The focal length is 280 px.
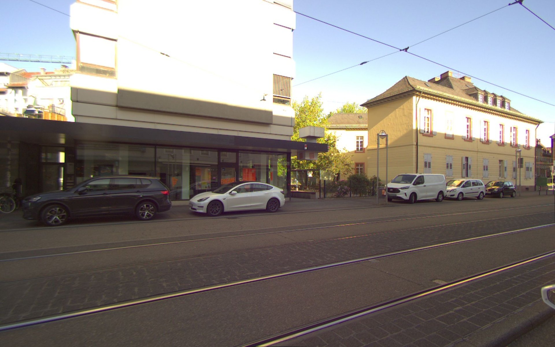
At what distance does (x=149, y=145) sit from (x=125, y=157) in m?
3.47

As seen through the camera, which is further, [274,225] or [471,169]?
[471,169]

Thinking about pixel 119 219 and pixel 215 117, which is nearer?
pixel 119 219

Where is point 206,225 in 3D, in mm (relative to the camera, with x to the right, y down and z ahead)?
(-2344, 1530, 9100)

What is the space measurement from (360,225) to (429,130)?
22611 millimetres

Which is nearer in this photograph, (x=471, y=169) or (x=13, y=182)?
(x=13, y=182)

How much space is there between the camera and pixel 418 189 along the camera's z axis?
1929cm

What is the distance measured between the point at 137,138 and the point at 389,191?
15457 mm

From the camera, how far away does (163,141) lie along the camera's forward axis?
1490cm

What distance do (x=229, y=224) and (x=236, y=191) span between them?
360cm

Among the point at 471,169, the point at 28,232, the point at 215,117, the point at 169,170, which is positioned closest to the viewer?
the point at 28,232

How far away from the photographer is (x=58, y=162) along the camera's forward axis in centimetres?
1584

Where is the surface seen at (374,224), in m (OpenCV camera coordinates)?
(2.80, 1.40, 8.41)

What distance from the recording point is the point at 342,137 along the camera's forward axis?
43381 millimetres

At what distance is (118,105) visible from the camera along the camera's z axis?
14159mm

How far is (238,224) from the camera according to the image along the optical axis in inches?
364

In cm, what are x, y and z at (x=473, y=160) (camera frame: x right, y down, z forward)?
(2098, -160, 3076)

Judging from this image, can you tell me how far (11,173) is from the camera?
45.9 ft

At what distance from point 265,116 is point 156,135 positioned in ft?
22.7

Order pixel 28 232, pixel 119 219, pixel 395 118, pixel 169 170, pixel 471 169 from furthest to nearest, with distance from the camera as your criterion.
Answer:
pixel 471 169
pixel 395 118
pixel 169 170
pixel 119 219
pixel 28 232

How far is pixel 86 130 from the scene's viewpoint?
11866 mm

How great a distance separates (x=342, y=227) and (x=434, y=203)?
11.6 meters

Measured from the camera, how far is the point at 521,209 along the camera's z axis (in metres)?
12.6
